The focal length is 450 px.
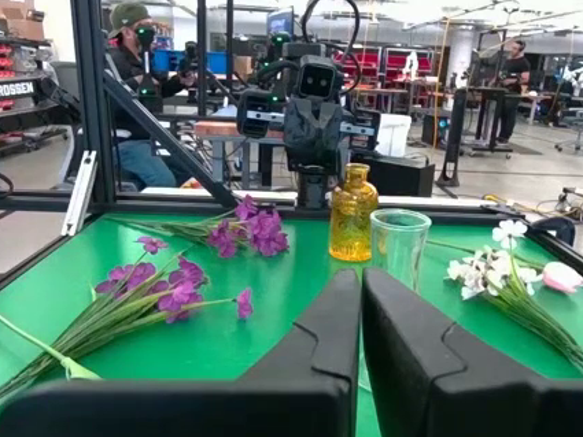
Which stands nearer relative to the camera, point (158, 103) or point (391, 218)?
point (391, 218)

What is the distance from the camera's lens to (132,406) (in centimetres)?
3.5

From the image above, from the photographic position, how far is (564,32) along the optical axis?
473.3 cm

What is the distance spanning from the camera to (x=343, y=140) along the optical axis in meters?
0.602

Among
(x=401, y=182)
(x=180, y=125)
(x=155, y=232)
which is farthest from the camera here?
(x=401, y=182)

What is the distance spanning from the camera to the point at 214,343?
41.3cm

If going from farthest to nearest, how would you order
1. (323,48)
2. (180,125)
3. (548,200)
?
1. (548,200)
2. (180,125)
3. (323,48)

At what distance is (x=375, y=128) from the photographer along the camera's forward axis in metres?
0.606

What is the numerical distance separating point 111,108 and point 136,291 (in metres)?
0.418

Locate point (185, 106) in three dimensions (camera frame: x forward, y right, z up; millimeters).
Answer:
(2282, -537, 576)

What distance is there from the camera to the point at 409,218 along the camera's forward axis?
0.337m

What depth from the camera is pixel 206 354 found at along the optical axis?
39.7 cm

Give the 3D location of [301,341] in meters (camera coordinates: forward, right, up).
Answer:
(0.069, 0.002, -0.019)

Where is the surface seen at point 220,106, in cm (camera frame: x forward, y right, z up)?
(235.8, -37.4, 59.6)

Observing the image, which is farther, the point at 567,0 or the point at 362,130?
the point at 567,0

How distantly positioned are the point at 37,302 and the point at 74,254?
0.132m

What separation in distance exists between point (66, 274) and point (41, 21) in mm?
5502

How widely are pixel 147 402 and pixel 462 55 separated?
18.285 feet

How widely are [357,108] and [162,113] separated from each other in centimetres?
172.9

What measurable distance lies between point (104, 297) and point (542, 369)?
0.406 meters

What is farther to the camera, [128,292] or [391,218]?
[128,292]

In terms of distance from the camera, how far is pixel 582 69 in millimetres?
4761

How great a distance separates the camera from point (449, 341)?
0.066 metres
